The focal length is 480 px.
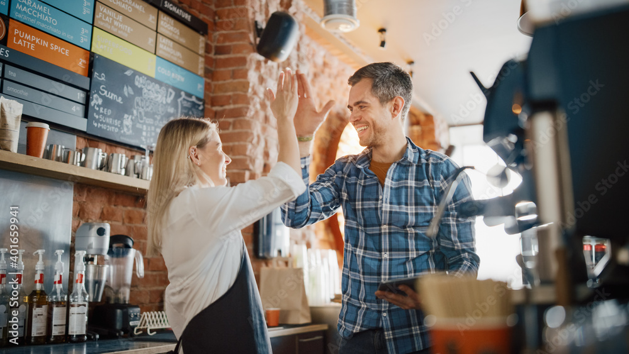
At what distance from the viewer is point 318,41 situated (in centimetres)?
429

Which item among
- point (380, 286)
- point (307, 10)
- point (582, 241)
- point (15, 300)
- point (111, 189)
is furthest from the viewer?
point (307, 10)

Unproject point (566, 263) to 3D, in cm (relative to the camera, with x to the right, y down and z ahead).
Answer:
(32, 11, 60)

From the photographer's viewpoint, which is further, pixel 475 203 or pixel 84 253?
pixel 84 253

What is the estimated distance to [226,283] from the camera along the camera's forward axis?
4.32 feet

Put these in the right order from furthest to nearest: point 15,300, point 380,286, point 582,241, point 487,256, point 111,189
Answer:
point 487,256, point 111,189, point 15,300, point 380,286, point 582,241

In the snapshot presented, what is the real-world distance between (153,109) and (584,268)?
2442 millimetres

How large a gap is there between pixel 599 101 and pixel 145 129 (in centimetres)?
233

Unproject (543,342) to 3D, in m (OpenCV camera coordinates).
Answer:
(0.28, 0.20, 0.59)

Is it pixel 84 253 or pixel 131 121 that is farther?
pixel 131 121

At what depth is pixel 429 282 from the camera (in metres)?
0.67

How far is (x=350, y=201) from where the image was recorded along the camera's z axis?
165cm

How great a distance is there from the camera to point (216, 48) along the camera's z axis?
123 inches

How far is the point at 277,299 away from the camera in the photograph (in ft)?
9.10

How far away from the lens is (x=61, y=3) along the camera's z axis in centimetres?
221

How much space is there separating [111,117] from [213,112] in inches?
29.9

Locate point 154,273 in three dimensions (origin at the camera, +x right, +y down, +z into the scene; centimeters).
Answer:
(-86, 52, 258)

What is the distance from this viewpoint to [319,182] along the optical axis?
5.58 ft

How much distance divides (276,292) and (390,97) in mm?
1484

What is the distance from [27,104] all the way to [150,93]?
28.8 inches

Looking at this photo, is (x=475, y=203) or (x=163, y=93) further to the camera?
(x=163, y=93)

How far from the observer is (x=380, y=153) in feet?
5.67

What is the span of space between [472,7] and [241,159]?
2189mm
